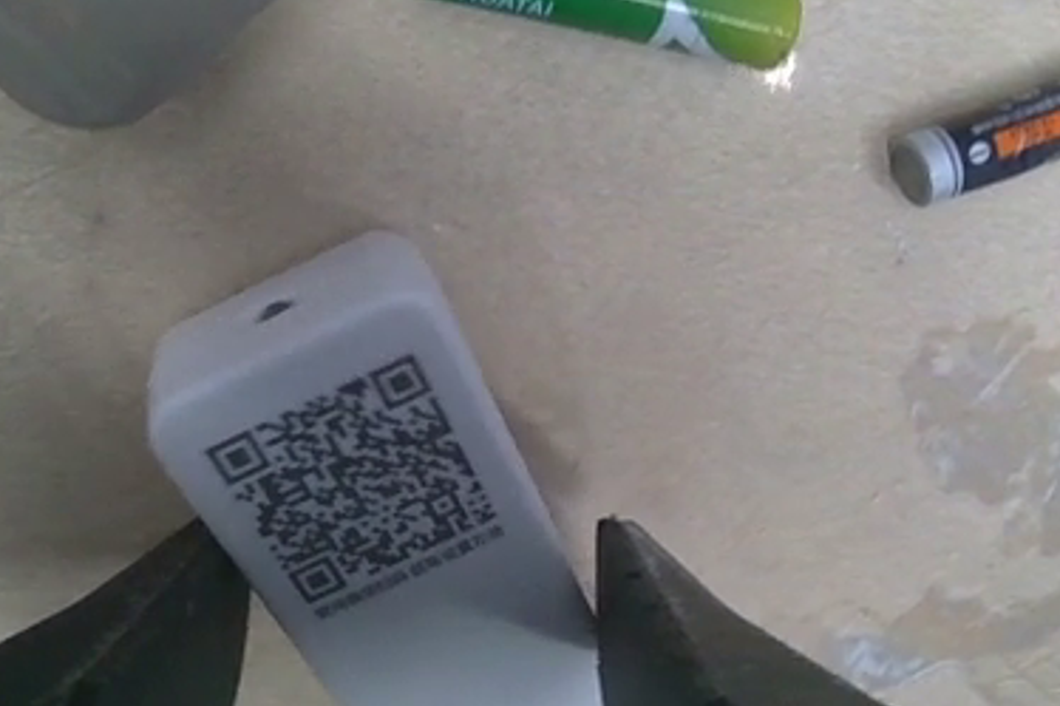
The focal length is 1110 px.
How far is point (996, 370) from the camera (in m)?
0.165
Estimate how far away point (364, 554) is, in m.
0.126
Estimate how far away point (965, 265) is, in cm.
15.5
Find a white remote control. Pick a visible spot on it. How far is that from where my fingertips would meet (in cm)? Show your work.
Where the fingertips would meet: at (416, 546), depth ≈ 14.8 cm
White remote control: at (330, 426), depth ≈ 11.7 cm
Forward = object depth - fingertip depth = 11.7 - 14.8 = -3.1 cm
Right of the fingertips ≈ -0.7 cm
Down from the fingertips ≈ -1.8 cm
Distance = √(forward² + right² + down²) = √((-3.1)² + (-0.7)² + (-1.8)²) = 3.7 cm
